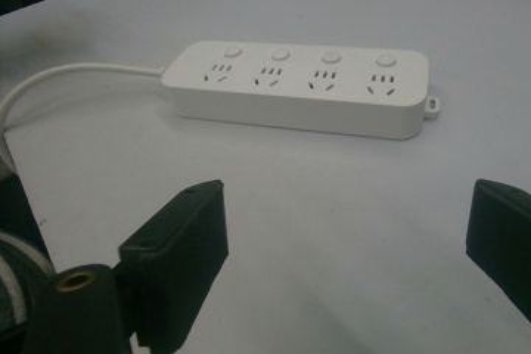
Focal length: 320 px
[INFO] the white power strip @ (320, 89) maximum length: 19.4 cm
